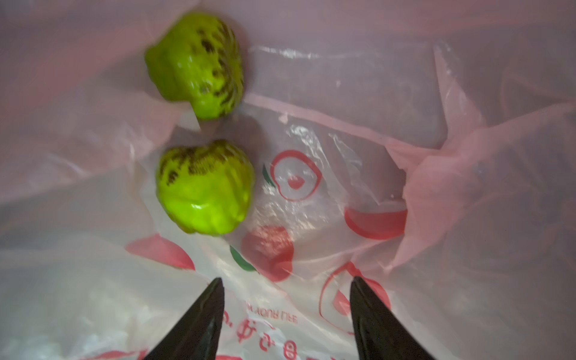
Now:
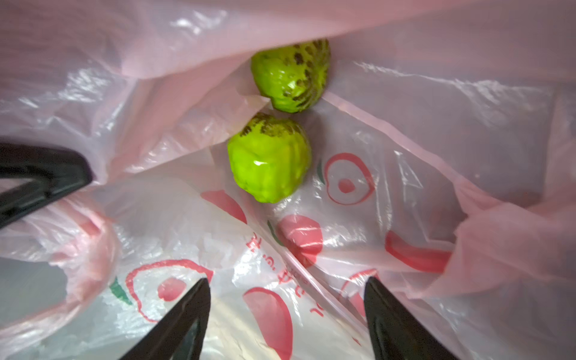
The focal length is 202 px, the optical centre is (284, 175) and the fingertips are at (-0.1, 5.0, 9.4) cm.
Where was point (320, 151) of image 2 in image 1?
[261, 155]
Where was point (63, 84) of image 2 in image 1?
out of view
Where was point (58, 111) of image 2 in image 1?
out of view
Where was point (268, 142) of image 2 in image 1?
[202, 182]
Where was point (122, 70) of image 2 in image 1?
out of view
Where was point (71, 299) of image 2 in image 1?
out of view
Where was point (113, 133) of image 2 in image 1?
out of view
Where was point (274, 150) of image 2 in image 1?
[211, 188]
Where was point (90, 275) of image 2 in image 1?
out of view
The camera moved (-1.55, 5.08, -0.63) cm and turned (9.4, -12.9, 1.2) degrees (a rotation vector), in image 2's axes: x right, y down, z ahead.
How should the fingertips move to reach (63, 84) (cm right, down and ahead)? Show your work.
Same point in image 1: out of view, so can't triangulate
Depth by eye ≈ 7.4 cm
Right of the camera ≈ -8.2 cm
Down from the camera ≈ -3.1 cm
From the fingertips = (right, down, depth) - fingertips = (-8.2, -3.1, 7.4) - (-0.1, 5.0, 9.4) = (-8.1, -8.1, -2.0) cm
Is that point where the fingertips would close? no
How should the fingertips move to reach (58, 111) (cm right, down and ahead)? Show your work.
Same point in image 1: out of view, so can't triangulate
Depth by eye ≈ 7.8 cm
Right of the camera ≈ -8.8 cm
Down from the camera ≈ -2.3 cm
From the fingertips = (right, down, depth) - fingertips = (-8.8, -2.3, 7.8) - (-0.1, 5.0, 9.4) = (-8.7, -7.3, -1.6) cm
Is that point where the fingertips would close? no
